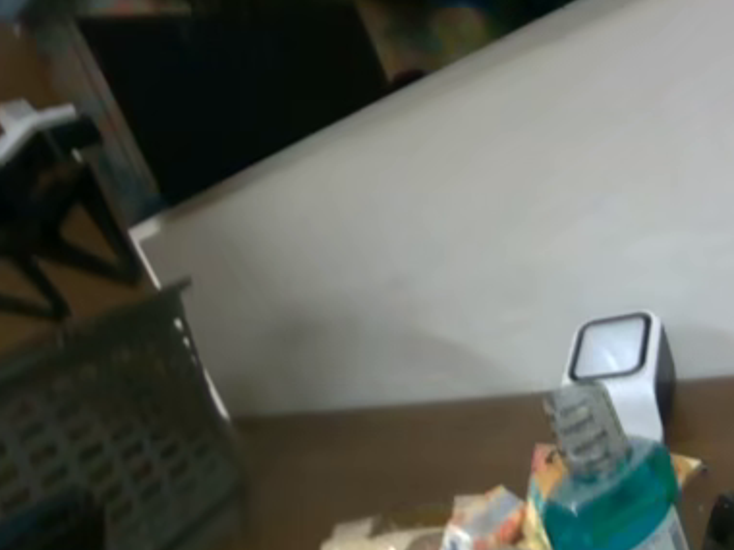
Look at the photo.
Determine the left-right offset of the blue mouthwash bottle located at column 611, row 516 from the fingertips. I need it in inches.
3.9 right
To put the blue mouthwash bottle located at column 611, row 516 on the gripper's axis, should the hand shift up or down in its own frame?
down
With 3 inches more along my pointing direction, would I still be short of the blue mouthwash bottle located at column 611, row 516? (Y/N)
Y.
